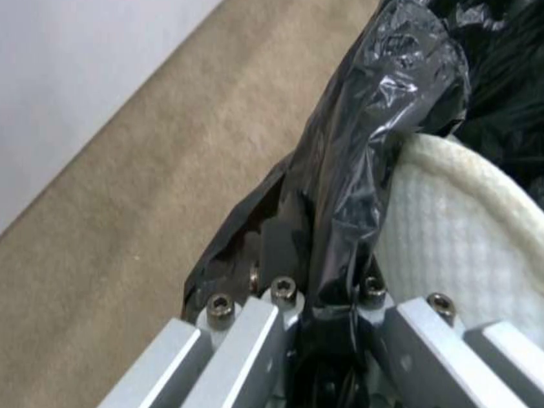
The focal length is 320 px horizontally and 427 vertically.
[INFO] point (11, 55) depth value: 343 millimetres
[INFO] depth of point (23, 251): 451 millimetres
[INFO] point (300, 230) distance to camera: 112 millimetres
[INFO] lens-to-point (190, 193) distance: 574 millimetres
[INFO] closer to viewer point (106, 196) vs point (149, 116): point (106, 196)
